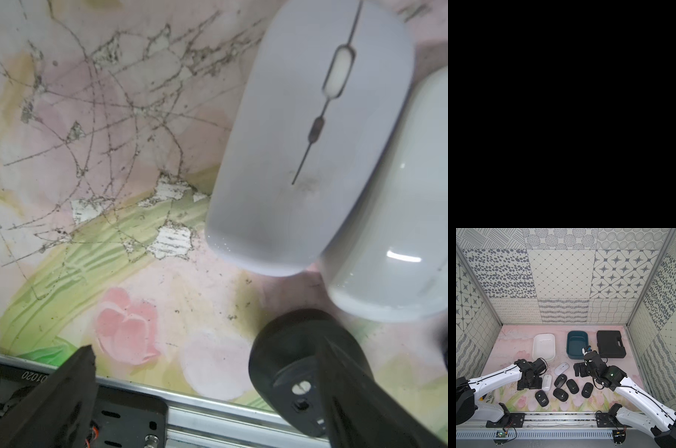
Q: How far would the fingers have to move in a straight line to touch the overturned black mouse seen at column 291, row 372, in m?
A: 0.056
